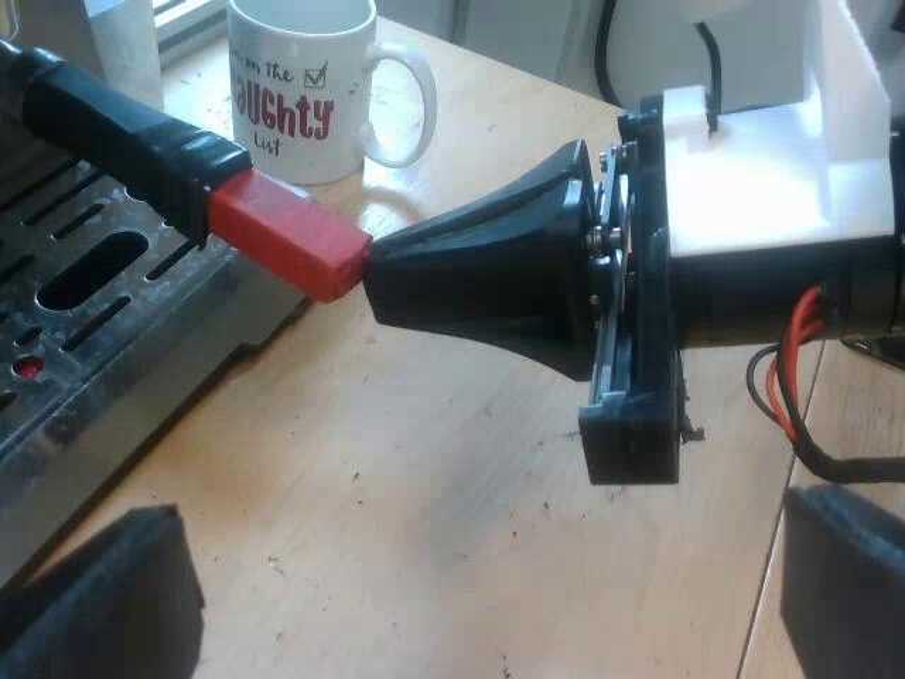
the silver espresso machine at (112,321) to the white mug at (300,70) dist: 0.191 meters
